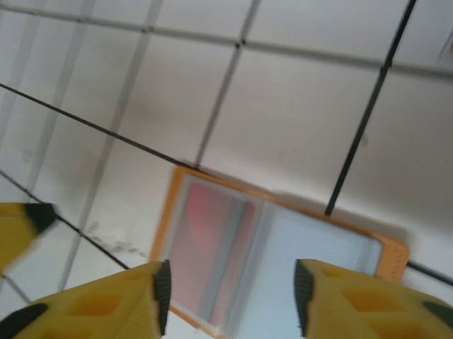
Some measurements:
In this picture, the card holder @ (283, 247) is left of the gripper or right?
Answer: right
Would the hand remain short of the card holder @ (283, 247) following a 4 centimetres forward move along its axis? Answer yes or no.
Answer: yes
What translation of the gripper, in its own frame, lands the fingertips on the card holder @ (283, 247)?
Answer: right 3.2 centimetres / down 4.2 centimetres / forward 6.1 centimetres
